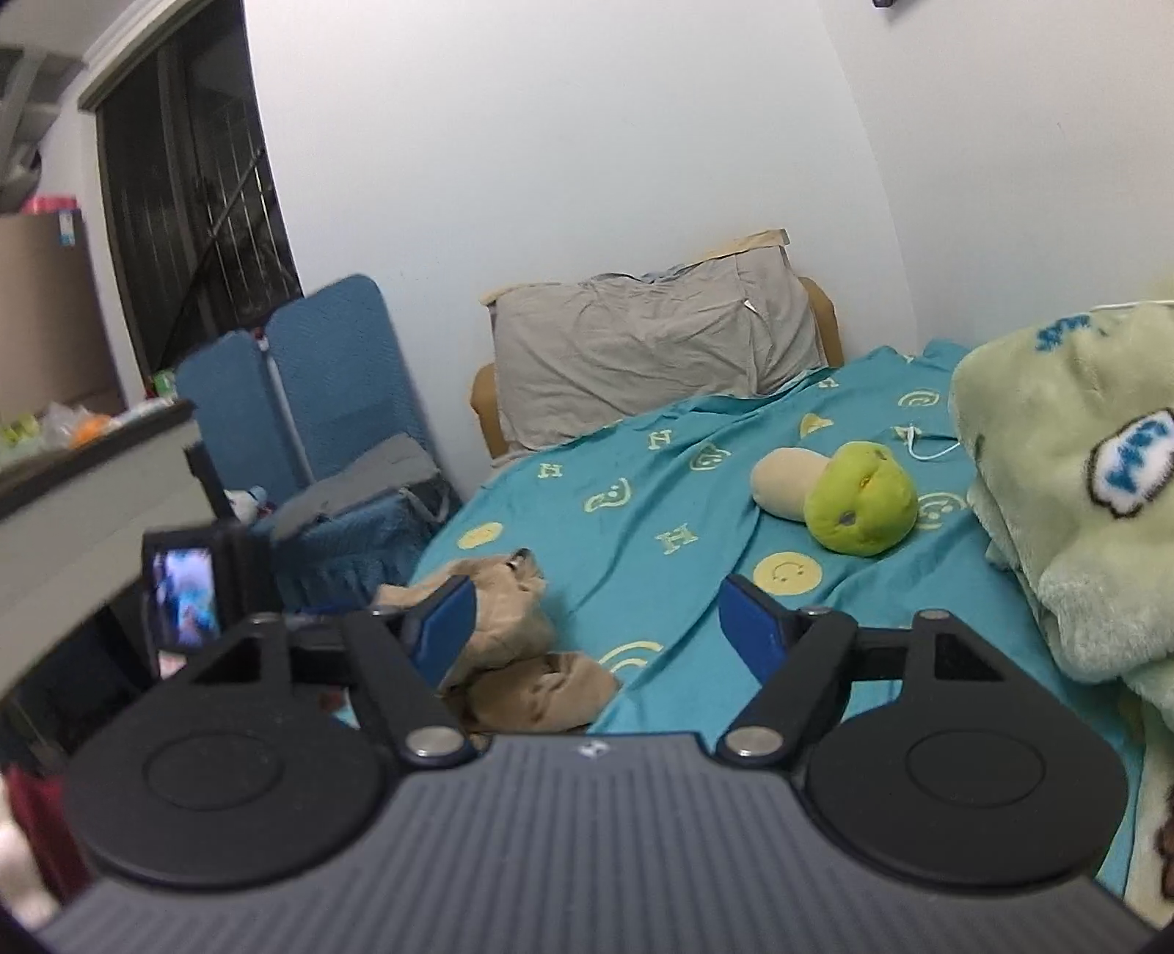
the grey pillow at (585,356) actual length (centimeters): 69
the grey pillow at (585,356) to the green plush toy at (853,498) dist (centimeters): 70
the green plush toy camera distance (centimeters): 49
the grey pillow at (585,356) camera depth (centimeters): 109
